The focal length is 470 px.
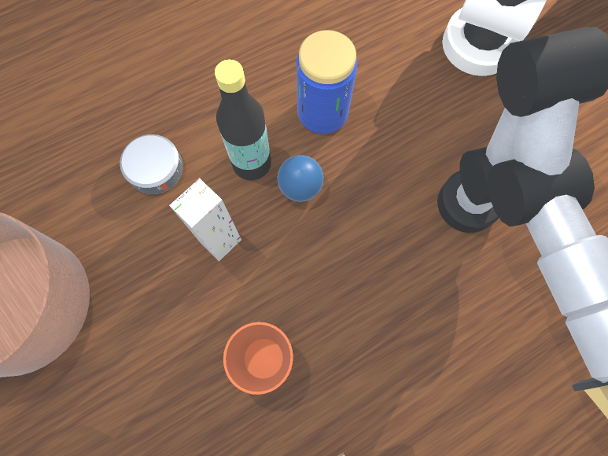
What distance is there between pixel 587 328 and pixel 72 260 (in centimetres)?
61.5

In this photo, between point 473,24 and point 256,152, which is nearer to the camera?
point 256,152

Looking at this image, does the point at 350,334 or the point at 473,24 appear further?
the point at 473,24

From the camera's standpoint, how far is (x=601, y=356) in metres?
0.414

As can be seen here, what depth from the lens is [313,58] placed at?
0.596m

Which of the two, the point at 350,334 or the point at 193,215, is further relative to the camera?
the point at 350,334

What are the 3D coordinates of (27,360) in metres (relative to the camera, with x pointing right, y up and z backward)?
(-0.335, -0.161, -0.570)

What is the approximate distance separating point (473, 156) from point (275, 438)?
0.434 meters

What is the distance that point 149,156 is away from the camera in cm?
68.0

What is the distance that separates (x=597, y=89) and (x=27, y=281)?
2.382 ft

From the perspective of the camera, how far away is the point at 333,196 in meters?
0.700

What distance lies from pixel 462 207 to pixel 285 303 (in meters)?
0.285

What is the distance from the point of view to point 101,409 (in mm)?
616

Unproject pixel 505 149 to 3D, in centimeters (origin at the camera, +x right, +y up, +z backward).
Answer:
(22.2, 8.6, -51.2)

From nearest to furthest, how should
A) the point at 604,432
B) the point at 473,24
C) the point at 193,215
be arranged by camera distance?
the point at 193,215, the point at 604,432, the point at 473,24

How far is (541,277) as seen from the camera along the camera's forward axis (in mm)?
667

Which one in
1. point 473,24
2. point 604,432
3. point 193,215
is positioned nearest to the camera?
point 193,215

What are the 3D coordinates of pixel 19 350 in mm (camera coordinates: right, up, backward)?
(-322, -138, -531)

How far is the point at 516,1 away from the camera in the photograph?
0.627 metres

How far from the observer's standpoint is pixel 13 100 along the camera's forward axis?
745 millimetres

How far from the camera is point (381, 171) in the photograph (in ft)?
2.337

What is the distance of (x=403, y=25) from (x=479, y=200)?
0.381 metres

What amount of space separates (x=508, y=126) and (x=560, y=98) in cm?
7.0
